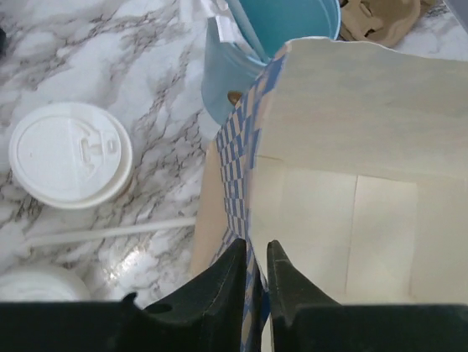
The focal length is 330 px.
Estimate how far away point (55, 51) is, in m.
0.353
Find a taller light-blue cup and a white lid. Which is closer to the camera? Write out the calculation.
Taller light-blue cup: at (278, 21), depth ≈ 32.7 cm
White lid: at (65, 144), depth ≈ 25.5 cm
Compare the depths: 25.5 < 32.7
Closer: white lid
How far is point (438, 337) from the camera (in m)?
0.032
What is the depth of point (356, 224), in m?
0.352
